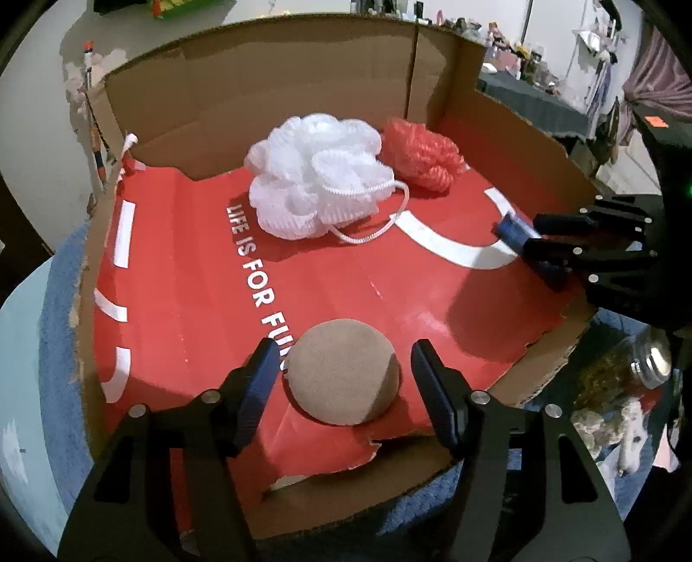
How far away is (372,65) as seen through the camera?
0.639ft

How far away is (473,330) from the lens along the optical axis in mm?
145

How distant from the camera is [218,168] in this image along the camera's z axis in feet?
0.71

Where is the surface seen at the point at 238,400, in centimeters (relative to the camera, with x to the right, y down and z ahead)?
(-3.4, 4.0, 7.5)

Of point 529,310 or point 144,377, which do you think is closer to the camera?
point 144,377

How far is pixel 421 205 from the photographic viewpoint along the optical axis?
20.7 centimetres

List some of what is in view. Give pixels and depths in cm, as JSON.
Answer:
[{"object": "cardboard box", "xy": [268, 91], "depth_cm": 18.1}, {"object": "tan round sponge", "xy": [343, 371], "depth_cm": 12.2}]

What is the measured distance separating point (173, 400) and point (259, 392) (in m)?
0.05

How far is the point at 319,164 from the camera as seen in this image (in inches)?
5.49

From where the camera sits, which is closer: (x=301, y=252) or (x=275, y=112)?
(x=301, y=252)

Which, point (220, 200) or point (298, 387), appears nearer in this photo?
point (298, 387)

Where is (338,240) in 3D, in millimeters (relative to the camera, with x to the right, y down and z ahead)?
(-3, -24, 178)

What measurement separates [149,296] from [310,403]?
0.344 feet

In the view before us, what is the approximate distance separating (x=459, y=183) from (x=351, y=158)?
0.464 feet

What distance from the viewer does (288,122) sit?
0.14 meters

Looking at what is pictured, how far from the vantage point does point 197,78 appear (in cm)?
14.1

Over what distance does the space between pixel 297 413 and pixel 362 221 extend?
0.433 feet

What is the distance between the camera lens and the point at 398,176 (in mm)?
223
